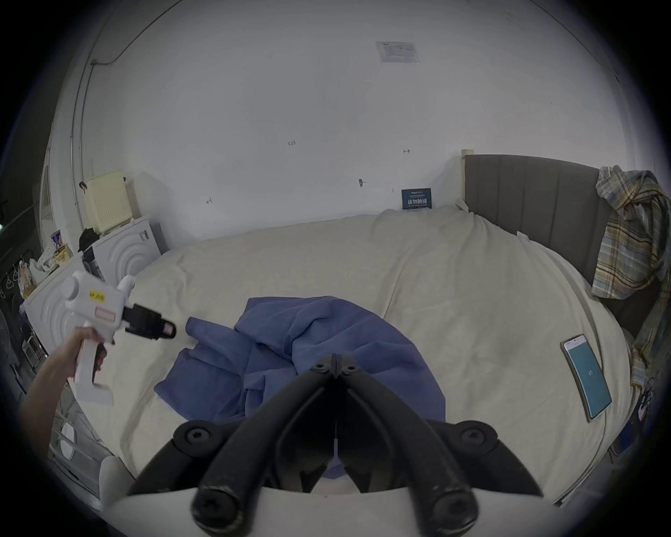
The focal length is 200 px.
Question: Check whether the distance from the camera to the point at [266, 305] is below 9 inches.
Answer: no

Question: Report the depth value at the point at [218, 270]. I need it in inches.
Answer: about 25.4 inches

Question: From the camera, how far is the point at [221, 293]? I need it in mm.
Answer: about 499 millimetres

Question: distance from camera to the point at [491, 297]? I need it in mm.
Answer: about 315 millimetres

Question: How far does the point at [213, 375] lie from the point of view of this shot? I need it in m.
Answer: about 0.267 metres

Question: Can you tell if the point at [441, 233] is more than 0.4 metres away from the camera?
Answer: yes

